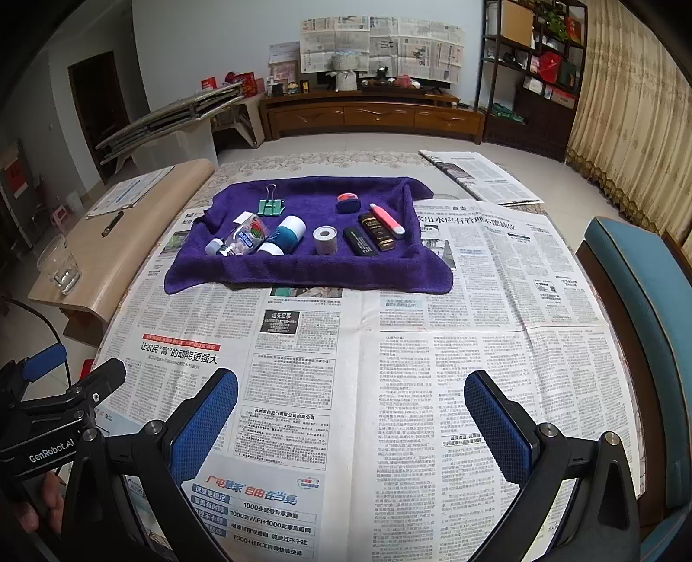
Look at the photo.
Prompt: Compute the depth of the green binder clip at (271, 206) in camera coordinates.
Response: About 16.1 inches.

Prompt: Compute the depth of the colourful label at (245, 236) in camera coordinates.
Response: About 13.3 inches.

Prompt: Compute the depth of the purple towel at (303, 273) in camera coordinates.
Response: About 12.1 inches.

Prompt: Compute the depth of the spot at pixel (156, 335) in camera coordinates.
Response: About 10.9 inches.

